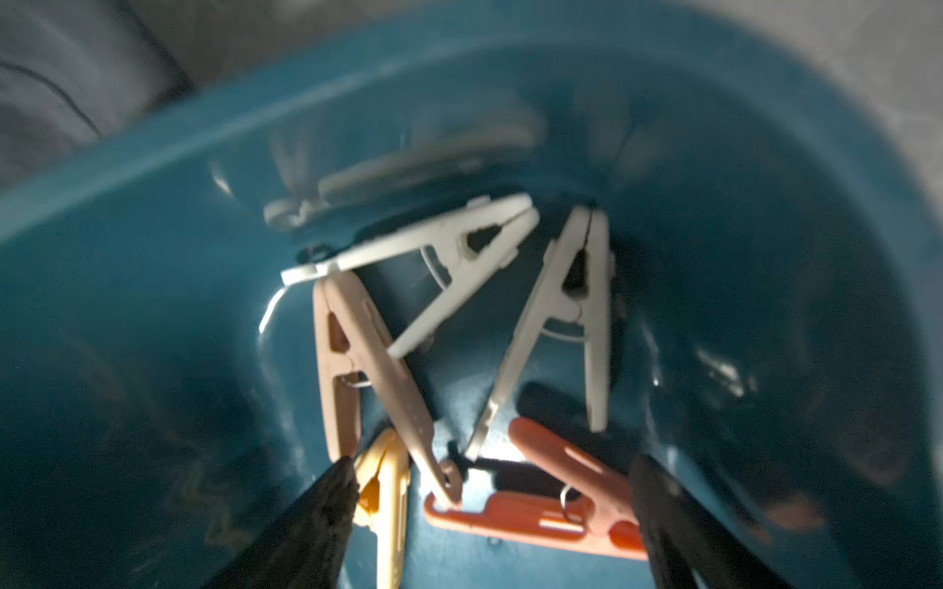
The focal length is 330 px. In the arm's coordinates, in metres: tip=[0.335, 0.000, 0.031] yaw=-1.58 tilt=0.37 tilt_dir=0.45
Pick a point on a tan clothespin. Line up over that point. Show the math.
Tan clothespin: pixel (351, 334)
Where the gripper would land: (496, 442)
Offset right in the picture ≈ -0.041 m
Offset up in the picture ≈ 0.037 m
Picture right, in the arm's axes = (cos(yaw), sin(yaw)) = (cos(-1.58), sin(-1.58)) = (-0.009, -1.000)
Picture up, in the arm's axes = (-sin(yaw), cos(yaw)) = (1.000, -0.009)
Move = offset right × picture right + offset up × picture up = -0.041 × (-0.009, -1.000) + 0.037 × (1.000, -0.009) = (0.037, 0.041) m
Goal = tip + move = (0.335, 0.000) + (0.037, 0.041) = (0.372, 0.041) m
Distance to move = √(0.037² + 0.041²) = 0.055 m
Lined up to begin with (within 0.02 m)? 0.055 ≥ 0.02, so no
